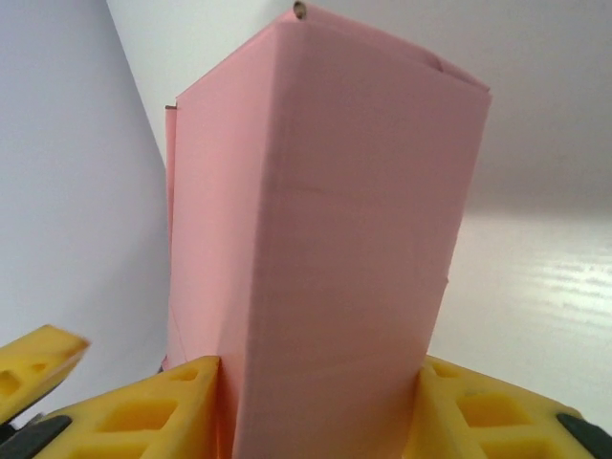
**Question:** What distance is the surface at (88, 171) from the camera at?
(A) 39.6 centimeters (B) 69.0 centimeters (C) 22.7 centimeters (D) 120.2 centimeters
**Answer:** (B)

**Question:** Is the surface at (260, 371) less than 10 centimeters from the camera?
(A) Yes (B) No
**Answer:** (A)

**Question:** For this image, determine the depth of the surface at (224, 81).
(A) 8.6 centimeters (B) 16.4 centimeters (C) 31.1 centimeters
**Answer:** (A)

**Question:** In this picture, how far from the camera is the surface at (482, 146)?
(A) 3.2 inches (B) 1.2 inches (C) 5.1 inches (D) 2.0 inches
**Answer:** (C)

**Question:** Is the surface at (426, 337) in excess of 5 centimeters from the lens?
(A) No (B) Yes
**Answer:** (B)

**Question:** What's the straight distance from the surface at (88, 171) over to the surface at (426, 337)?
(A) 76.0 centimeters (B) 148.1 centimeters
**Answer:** (A)

